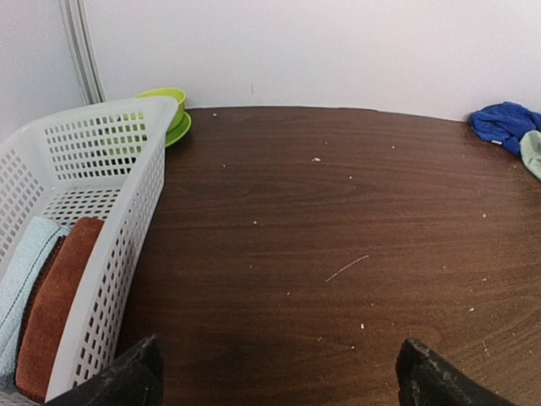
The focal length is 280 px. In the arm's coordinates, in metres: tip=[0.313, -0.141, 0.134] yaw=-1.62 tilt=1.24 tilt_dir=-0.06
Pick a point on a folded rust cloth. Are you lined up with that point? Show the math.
Folded rust cloth: at (55, 304)
Where the gripper would land if lowered straight down: (271, 403)
Error right in the picture ≈ -0.161 m
Error up in the picture ≈ 0.033 m
Picture right, in the arm's axes = (cos(yaw), sin(yaw)) = (cos(-1.62), sin(-1.62)) = (-0.049, -0.999)
Picture up, in the arm's axes = (-sin(yaw), cos(yaw)) = (0.999, -0.049)
Move = error right × picture right + error up × picture up = -0.161 × (-0.049, -0.999) + 0.033 × (0.999, -0.049) = (0.041, 0.159) m
Target = tip + move = (0.313, -0.141) + (0.041, 0.159) = (0.354, 0.018) m
Length of the move = √(0.041² + 0.159²) = 0.164 m
Lined up (within 0.02 m)? 0.164 ≥ 0.02, so no
